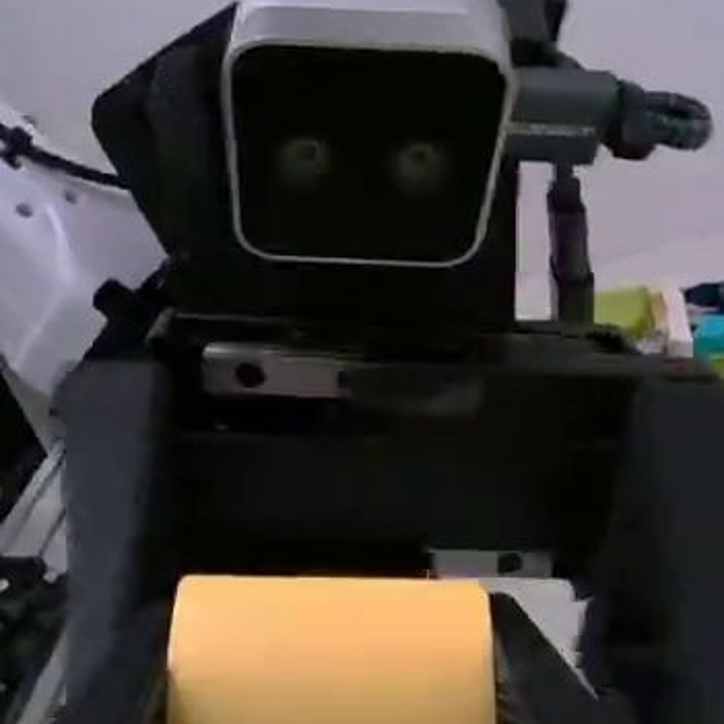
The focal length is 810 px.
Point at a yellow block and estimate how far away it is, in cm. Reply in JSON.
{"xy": [333, 704], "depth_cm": 7.8}
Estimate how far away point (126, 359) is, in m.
0.14
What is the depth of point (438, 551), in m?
0.17
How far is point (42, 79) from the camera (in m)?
0.78
